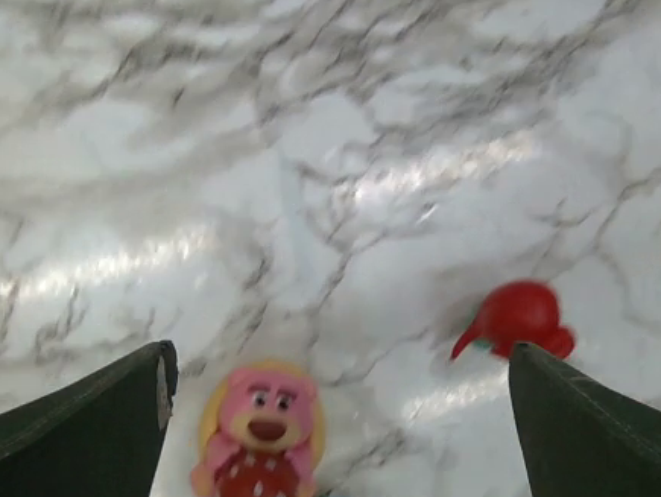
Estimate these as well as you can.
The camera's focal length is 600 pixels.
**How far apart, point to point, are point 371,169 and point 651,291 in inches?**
6.0 in.

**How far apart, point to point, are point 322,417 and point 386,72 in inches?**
6.2 in.

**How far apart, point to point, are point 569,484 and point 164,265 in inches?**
7.8 in.

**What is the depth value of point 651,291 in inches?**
11.3 in.

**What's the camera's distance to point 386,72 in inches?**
10.9 in.

